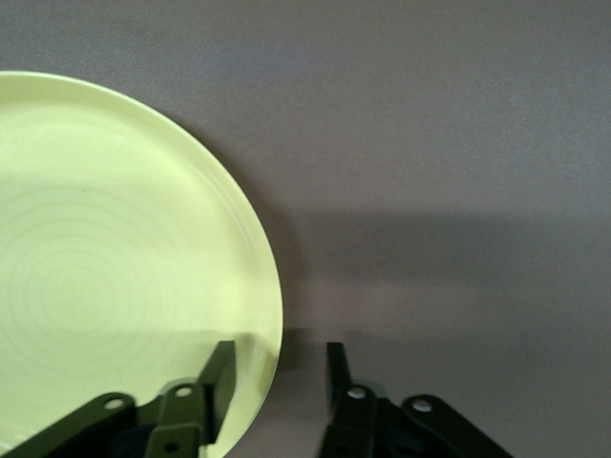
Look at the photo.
Can you tell how far the yellow plate near column 104, row 278 is from the camera, in centimetres? Return JSON.
Answer:
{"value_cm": 15.5}
Can you tell how far point column 226, row 87 is from the camera, in centimetres? Return JSON.
Answer:
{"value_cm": 14.9}
Can you tell how far point column 507, row 233 is from the camera, in centimetres? Return JSON.
Answer:
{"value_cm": 16.5}
Can you tell how far point column 379, row 296 is from the camera, in centimetres? Return JSON.
Answer:
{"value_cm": 16.7}
Can you tell how far point column 416, row 438 is from the camera, in centimetres? Return JSON.
Answer:
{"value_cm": 10.3}
Can you tell how far point column 52, row 422 is from the camera, in centimetres? Return JSON.
Answer:
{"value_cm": 16.4}
Quick check: how far is point column 39, row 83 from point column 416, row 438, in centimetres? Return JSON.
Answer:
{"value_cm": 17.5}
How far away does point column 494, row 404 sit from the point where this was shot, in centimetres? Return JSON.
Answer:
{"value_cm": 17.8}
